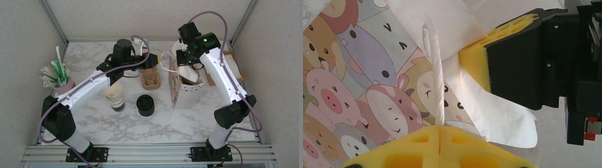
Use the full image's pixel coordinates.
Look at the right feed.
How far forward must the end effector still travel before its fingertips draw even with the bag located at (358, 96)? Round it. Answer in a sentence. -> Along the gripper's pointing direction, the bag located at (358, 96) lies ahead of the fingertips by 9 cm.
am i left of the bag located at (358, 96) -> no
